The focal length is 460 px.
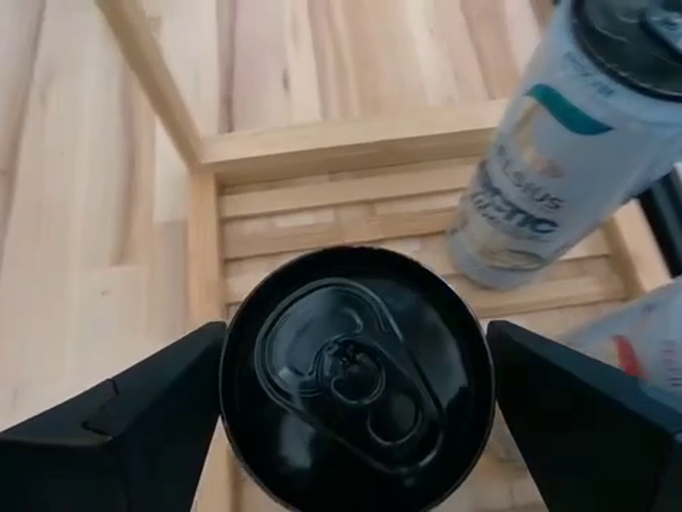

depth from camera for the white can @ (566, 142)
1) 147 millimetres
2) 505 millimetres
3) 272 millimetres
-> 1
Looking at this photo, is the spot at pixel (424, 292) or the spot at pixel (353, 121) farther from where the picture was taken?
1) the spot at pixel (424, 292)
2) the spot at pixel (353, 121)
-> 2
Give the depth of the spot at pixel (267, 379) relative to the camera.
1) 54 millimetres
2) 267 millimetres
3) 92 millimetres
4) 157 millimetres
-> 3
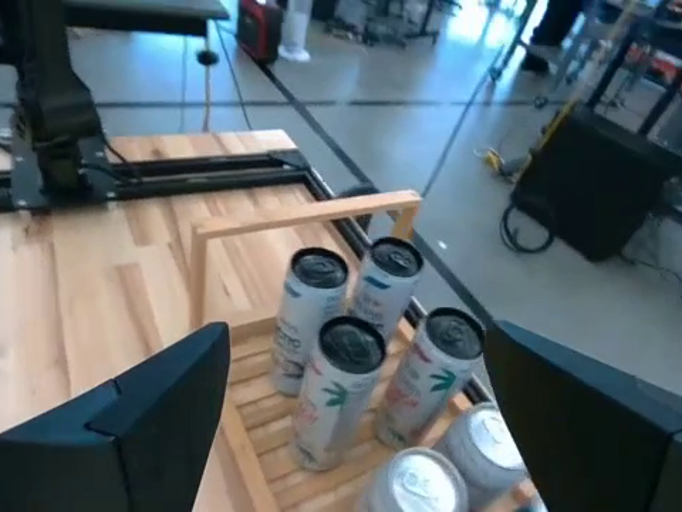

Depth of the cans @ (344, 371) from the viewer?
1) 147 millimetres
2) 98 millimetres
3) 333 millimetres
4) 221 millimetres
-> 3
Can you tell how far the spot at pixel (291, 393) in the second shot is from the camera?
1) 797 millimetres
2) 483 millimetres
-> 2
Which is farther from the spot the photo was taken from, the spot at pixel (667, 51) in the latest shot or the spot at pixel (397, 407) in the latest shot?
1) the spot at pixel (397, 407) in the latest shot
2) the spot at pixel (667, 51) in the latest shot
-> 2
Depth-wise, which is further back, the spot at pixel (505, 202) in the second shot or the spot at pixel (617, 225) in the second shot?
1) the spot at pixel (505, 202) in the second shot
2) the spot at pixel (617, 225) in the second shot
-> 1
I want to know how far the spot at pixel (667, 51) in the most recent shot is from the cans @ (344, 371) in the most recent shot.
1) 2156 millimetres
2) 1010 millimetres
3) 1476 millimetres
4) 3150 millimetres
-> 4
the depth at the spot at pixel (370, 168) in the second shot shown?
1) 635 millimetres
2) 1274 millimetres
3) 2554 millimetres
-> 3
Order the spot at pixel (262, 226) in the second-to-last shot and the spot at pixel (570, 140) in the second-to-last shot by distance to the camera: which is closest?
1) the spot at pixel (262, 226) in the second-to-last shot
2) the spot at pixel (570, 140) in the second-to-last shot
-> 2
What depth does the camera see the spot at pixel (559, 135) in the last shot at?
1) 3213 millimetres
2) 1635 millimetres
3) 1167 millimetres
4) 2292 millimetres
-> 4
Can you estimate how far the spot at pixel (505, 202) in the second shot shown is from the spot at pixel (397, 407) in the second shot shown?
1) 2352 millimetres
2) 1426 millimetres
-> 1
